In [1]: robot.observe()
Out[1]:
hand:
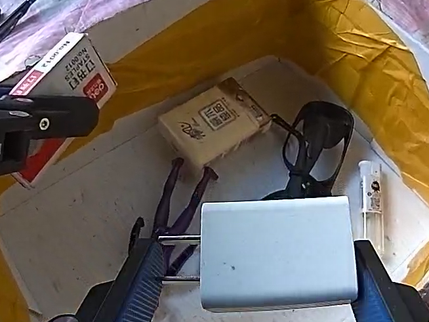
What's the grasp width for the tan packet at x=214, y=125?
Maybe 0.070 m.

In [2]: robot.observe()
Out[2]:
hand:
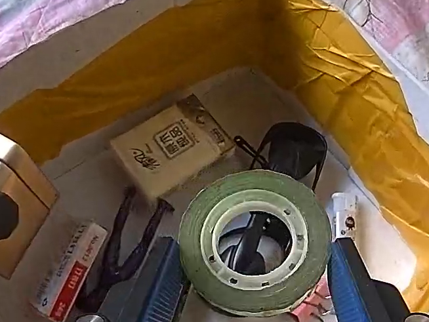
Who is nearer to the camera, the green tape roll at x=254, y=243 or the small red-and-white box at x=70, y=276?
That would be the green tape roll.

